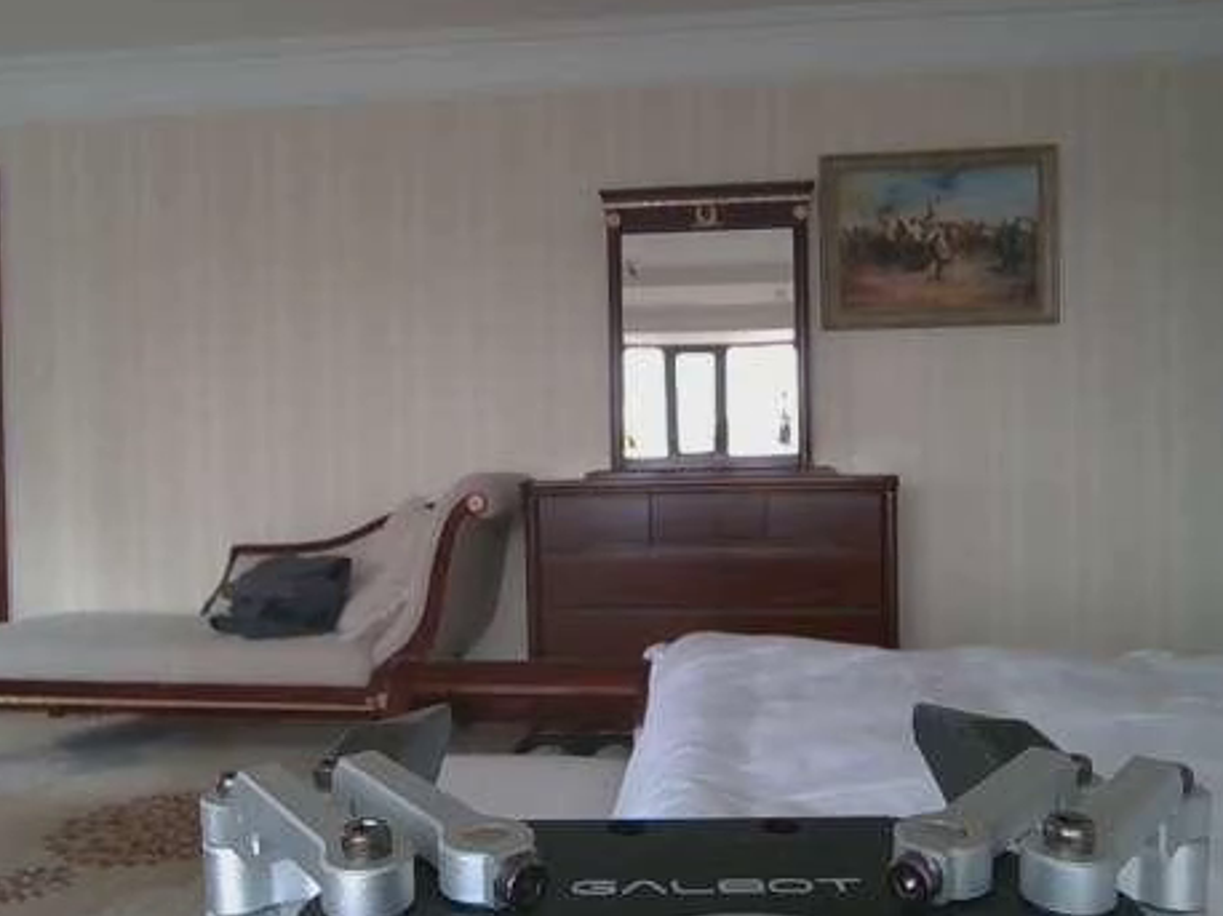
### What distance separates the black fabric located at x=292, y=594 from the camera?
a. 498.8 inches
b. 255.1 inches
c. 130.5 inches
c

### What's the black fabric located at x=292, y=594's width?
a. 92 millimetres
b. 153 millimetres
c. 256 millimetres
c

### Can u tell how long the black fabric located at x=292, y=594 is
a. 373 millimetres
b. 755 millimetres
a

